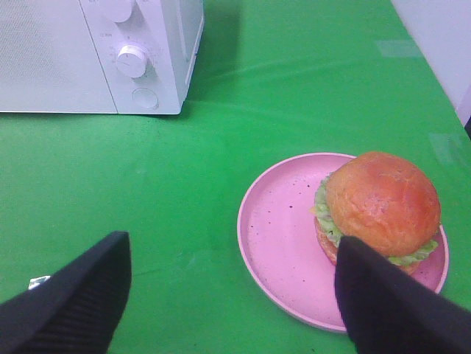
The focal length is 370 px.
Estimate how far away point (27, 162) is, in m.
0.499
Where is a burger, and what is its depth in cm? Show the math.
Location: (382, 201)
Edge pixels: (315, 202), (439, 219)
Apparent span = √((439 - 315)² + (219 - 202)²) = 125 px
Actual span ≈ 10.7 cm
Distance = focal length · actual span / apparent span = 370 · 10.7 / 125 = 31.7 cm
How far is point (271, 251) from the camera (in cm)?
39.3
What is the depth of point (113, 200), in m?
0.452
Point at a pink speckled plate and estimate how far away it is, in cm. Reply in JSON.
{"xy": [283, 225], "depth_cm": 41.5}
